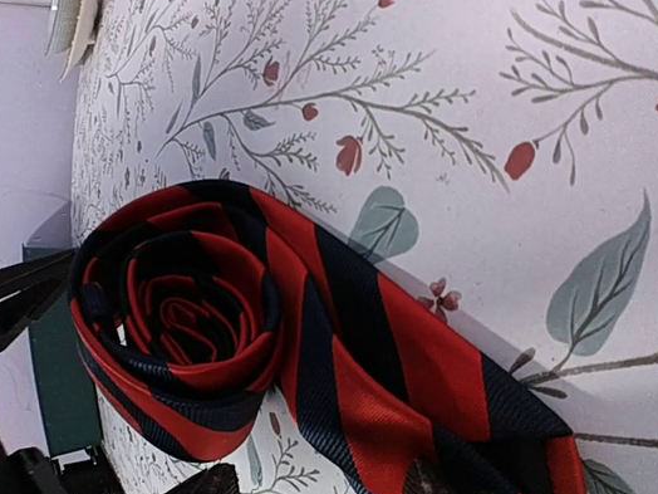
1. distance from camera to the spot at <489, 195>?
8.9 cm
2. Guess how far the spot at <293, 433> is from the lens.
14.8 cm
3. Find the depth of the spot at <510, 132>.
8.4 cm
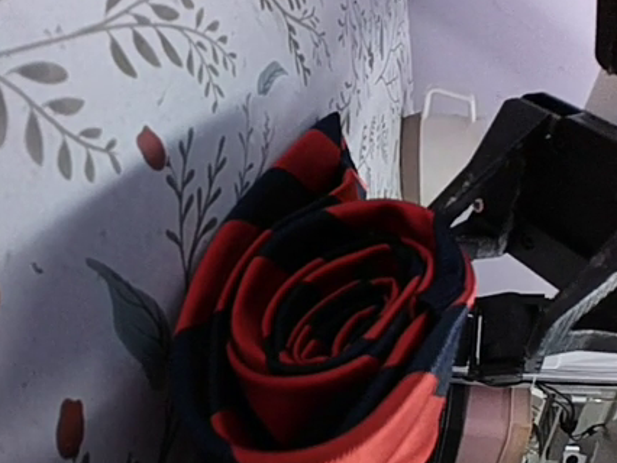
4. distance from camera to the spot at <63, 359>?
6.4 cm
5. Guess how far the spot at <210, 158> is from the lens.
10.5 cm
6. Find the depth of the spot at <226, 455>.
6.5 cm
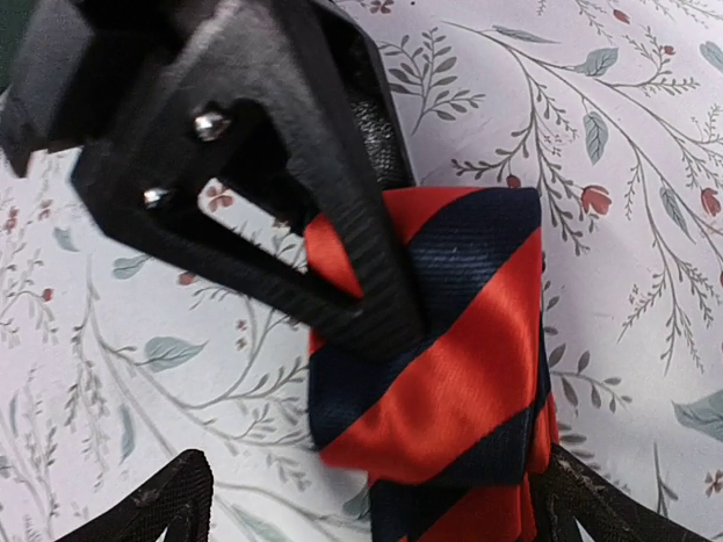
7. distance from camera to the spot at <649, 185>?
11.6 cm
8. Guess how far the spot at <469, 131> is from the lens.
13.5 cm
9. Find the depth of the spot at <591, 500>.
6.2 cm
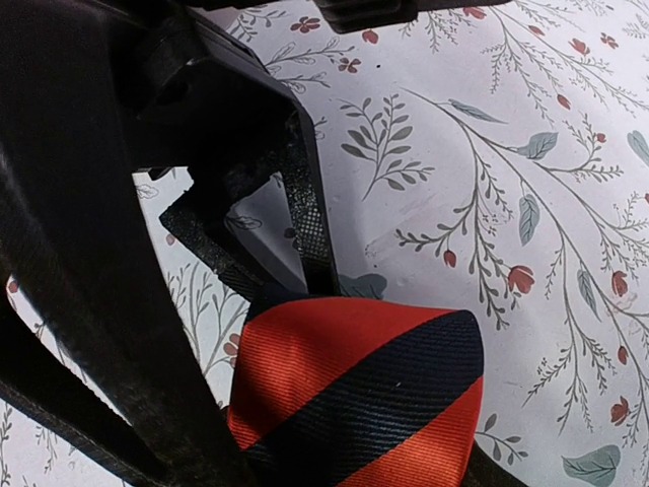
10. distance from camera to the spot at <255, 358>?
7.4 cm
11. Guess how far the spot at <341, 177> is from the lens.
14.0 cm
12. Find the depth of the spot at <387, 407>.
6.1 cm
